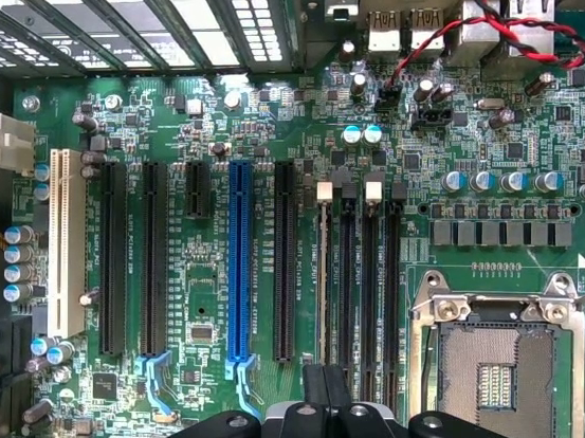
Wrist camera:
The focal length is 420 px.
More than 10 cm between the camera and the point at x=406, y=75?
Yep
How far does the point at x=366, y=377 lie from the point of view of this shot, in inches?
7.4 in
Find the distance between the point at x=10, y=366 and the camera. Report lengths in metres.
0.187 m
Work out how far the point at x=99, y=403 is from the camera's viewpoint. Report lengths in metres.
0.199 m
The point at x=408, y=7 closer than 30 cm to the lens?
Yep
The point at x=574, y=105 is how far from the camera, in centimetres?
18.6 cm
